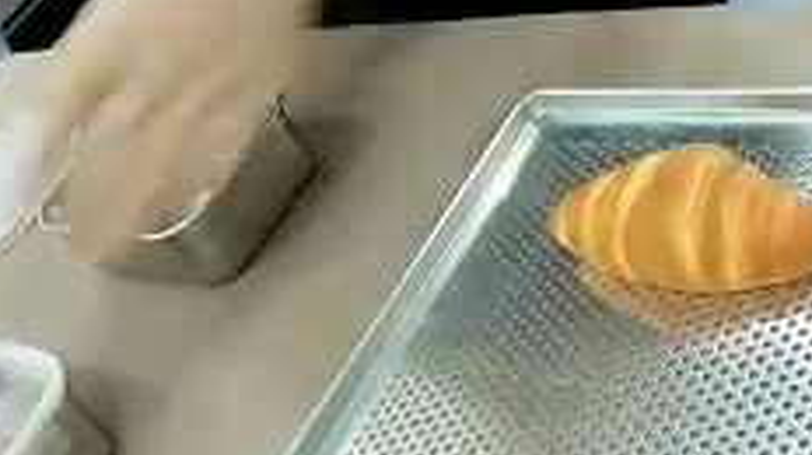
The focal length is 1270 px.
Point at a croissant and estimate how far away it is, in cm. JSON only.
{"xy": [694, 222], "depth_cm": 54.3}
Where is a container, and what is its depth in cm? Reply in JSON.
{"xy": [19, 449], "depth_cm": 62.1}
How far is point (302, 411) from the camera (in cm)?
63.9
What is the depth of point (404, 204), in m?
0.726
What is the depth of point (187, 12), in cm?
49.5
